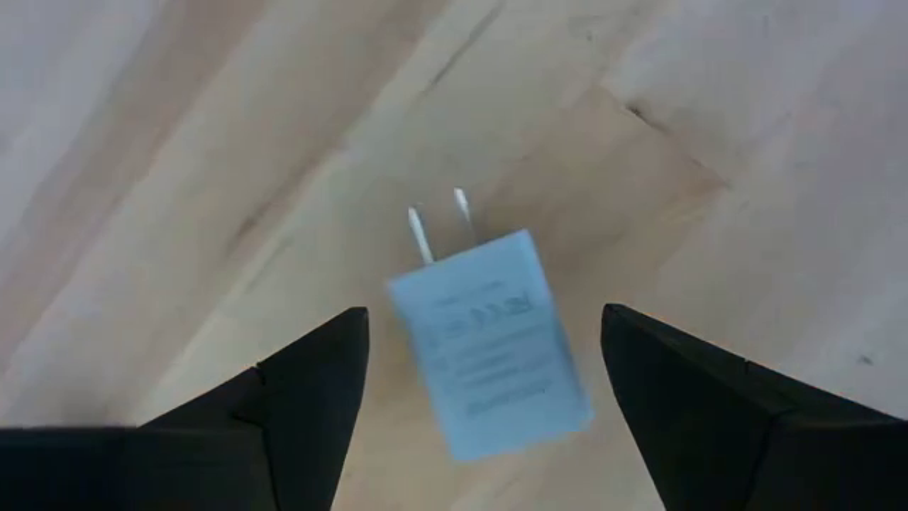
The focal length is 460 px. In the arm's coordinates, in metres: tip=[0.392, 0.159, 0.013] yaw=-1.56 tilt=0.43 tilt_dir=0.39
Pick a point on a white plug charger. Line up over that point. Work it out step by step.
White plug charger: pixel (490, 348)
Going straight down, the gripper lands at: (496, 328)
Offset right in the picture ≈ -0.001 m
Offset up in the picture ≈ -0.004 m
Picture right, in the arm's axes = (cos(yaw), sin(yaw)) = (cos(-1.56), sin(-1.56)) = (0.011, -1.000)
Picture up, in the arm's axes = (-sin(yaw), cos(yaw)) = (1.000, 0.011)
Move = offset right × picture right + offset up × picture up = -0.001 × (0.011, -1.000) + (-0.004) × (1.000, 0.011) = (-0.004, 0.001) m
New position = tip + move = (0.392, 0.159) + (-0.004, 0.001) = (0.388, 0.160) m
Length of the move = √((-0.004)² + 0.001²) = 0.004 m
Lined up to begin with (within 0.02 m)? 0.004 < 0.02, so yes
